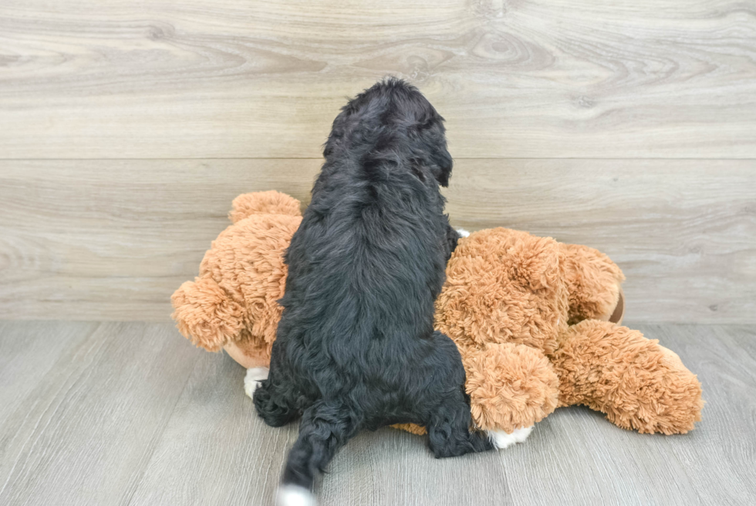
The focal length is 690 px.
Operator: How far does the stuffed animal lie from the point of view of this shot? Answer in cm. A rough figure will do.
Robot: Looks like 58 centimeters.
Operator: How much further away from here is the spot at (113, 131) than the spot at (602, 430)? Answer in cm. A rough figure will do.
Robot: Depth difference is 12 centimeters.
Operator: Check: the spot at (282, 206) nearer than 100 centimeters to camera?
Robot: yes
